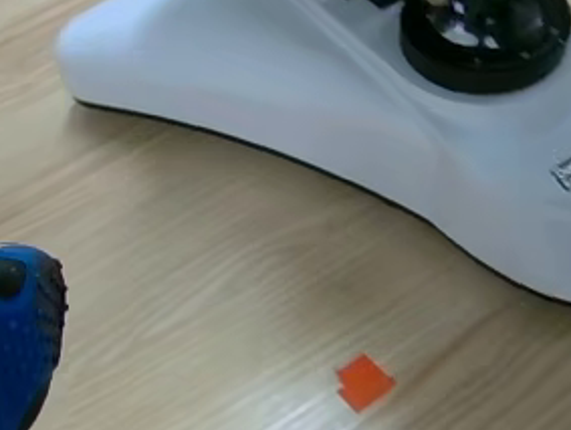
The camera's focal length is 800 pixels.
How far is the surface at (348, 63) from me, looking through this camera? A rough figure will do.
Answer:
0.33 meters.
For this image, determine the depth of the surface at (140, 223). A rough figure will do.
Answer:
0.37 meters.
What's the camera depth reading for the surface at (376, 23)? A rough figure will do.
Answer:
0.33 meters.
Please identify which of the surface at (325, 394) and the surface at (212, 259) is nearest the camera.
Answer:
The surface at (325, 394).
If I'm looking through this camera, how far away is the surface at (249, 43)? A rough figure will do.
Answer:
0.35 meters.
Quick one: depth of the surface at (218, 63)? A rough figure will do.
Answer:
0.36 meters.
